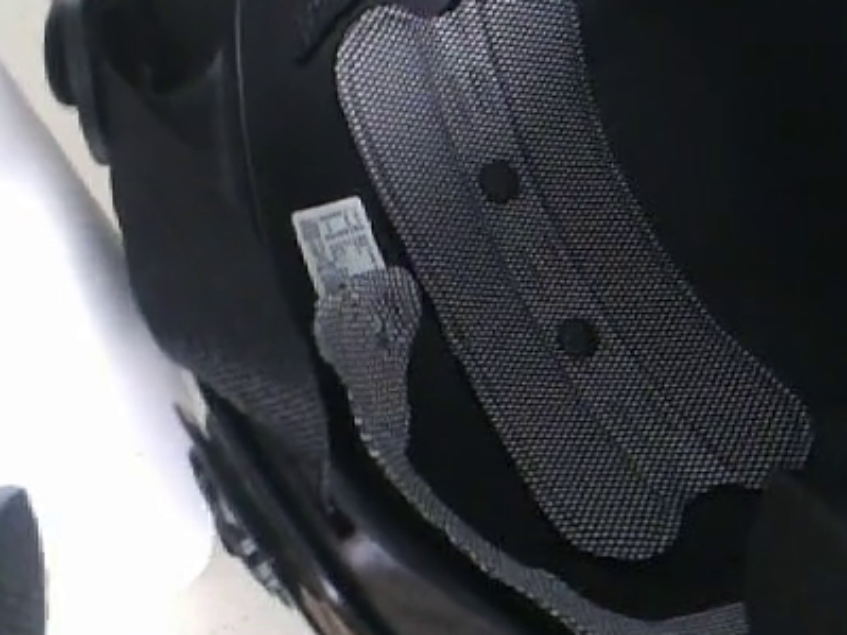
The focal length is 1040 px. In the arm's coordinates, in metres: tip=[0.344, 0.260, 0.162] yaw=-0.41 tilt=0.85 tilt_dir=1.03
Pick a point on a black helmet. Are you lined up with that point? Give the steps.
Black helmet: pixel (572, 124)
Where the gripper would land if lowered vertically: (349, 604)
Gap right in the picture ≈ 0.071 m
Gap up in the picture ≈ 0.152 m
Picture right, in the arm's axes = (cos(yaw), sin(yaw)) = (cos(-0.41), sin(-0.41)) = (0.917, -0.399)
Picture up, in the arm's axes = (-sin(yaw), cos(yaw)) = (0.399, 0.917)
Move = gap right * picture right + gap up * picture up = 0.071 * (0.917, -0.399) + 0.152 * (0.399, 0.917) = (0.126, 0.111) m
New position = tip + move = (0.344, 0.260) + (0.126, 0.111) = (0.470, 0.371) m
Length of the move = sqrt(0.126^2 + 0.111^2) = 0.168 m
Lined up (within 0.02 m)? 0.168 >= 0.02, so no
